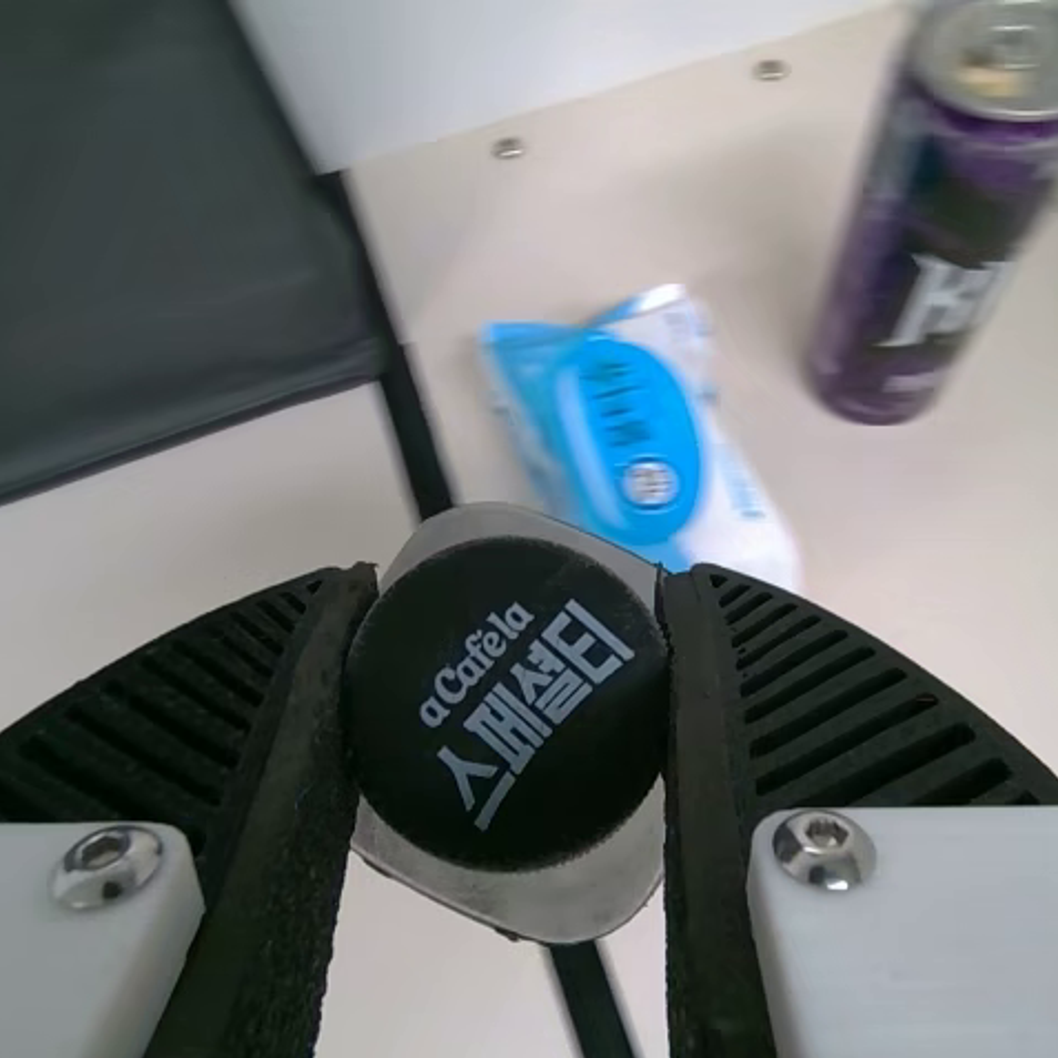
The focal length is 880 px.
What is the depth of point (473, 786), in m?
0.093
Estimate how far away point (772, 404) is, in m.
0.364
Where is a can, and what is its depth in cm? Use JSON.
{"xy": [1001, 89], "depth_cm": 22.5}
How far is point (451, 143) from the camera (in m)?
0.433
